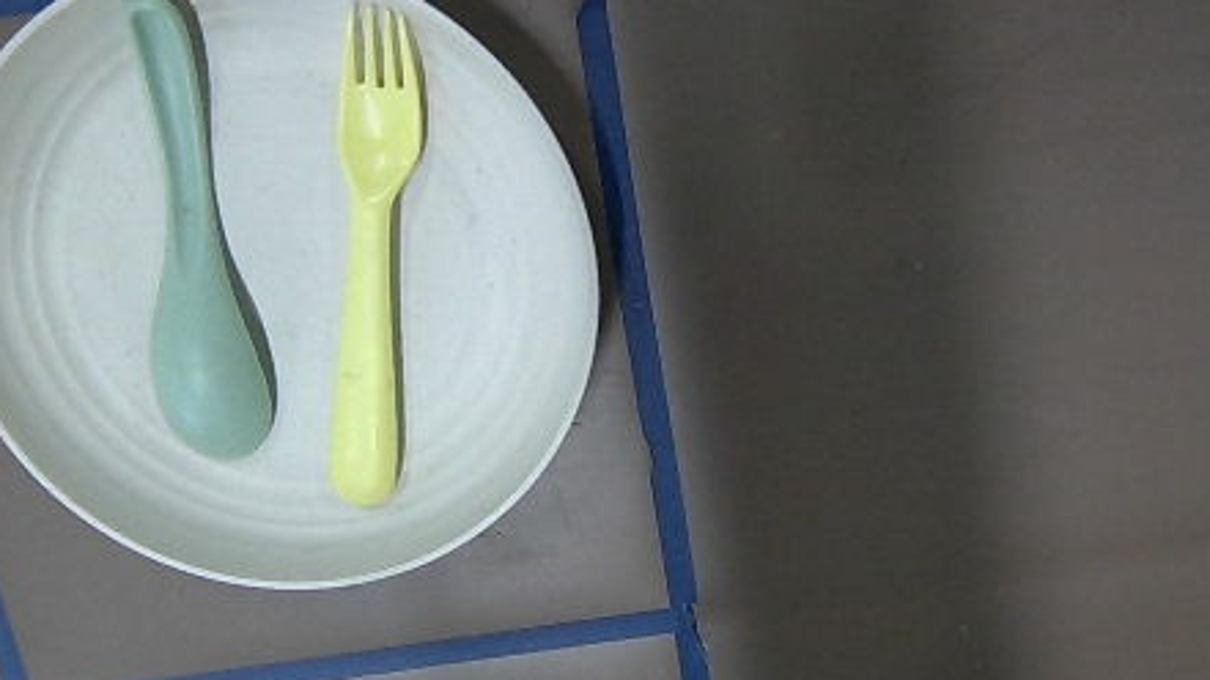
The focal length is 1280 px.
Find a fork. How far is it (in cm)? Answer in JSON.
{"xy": [382, 86], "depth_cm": 38.9}
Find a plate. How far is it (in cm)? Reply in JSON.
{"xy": [48, 201], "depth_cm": 40.3}
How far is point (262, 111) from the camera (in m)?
0.400
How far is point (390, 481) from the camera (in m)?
0.431
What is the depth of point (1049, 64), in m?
0.404
